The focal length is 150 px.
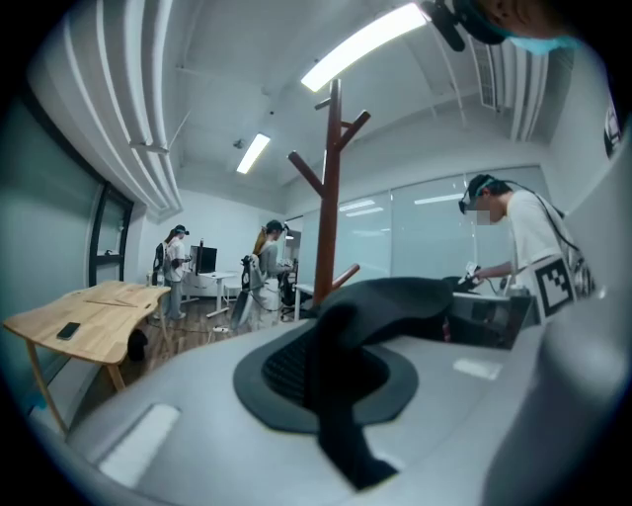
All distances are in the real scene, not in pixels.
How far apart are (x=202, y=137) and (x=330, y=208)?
3.73 metres

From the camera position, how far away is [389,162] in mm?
2299

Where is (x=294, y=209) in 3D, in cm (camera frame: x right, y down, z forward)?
(-67.0, -122.2, 434.0)

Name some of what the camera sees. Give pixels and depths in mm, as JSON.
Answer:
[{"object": "coat rack", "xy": [328, 198], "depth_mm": 265}]

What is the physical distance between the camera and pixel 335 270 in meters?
2.93

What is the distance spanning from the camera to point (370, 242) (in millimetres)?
2439

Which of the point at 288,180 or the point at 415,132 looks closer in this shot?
the point at 415,132

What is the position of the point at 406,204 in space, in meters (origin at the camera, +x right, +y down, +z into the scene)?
(1.379, -0.709, 2.058)

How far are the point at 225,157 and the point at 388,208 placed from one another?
376.4 cm

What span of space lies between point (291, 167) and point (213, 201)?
219.7cm

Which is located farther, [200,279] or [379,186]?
[200,279]

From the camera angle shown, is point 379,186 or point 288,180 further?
point 288,180

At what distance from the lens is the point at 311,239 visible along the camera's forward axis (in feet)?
11.78

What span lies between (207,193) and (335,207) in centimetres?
425.8

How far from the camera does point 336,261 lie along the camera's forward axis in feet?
9.65

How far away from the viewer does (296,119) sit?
6.757 feet

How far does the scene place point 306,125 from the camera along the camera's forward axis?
2.20 metres

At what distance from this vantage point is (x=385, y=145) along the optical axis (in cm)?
235.5
